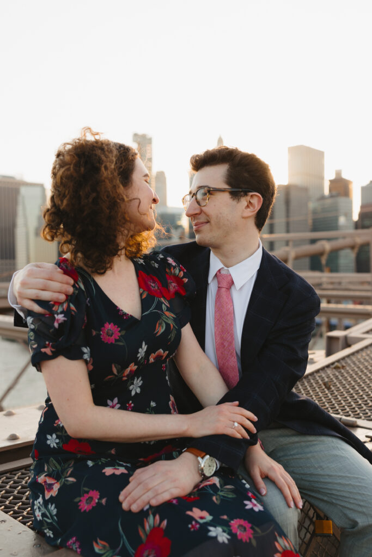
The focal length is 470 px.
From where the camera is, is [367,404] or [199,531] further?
[367,404]

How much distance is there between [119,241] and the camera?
5.07 feet

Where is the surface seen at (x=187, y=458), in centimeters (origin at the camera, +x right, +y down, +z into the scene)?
(0, 53, 137)

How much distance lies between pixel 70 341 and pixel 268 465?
2.67 ft

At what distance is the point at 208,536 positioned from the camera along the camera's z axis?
1.06 m

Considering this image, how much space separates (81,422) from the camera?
4.19 ft

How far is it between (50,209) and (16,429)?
110cm

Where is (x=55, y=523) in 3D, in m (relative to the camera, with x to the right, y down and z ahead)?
(-0.36, 0.67, 1.26)

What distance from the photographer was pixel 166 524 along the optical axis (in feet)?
3.65

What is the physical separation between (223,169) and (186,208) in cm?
25

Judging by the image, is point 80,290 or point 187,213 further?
point 187,213

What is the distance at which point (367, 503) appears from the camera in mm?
1604

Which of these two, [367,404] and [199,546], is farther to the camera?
[367,404]

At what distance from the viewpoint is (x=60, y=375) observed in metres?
1.26

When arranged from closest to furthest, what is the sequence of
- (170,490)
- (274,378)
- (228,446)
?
(170,490) → (228,446) → (274,378)

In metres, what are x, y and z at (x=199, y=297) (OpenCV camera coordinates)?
(0.06, 0.08, 1.97)

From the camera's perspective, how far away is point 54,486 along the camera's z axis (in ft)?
4.27

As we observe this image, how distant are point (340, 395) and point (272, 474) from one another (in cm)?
129

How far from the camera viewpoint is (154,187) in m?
1.78

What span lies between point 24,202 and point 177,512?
2808 inches

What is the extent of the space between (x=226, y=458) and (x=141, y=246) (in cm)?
81

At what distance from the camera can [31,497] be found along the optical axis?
54.6 inches

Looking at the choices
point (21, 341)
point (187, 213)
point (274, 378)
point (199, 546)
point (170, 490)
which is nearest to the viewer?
point (199, 546)
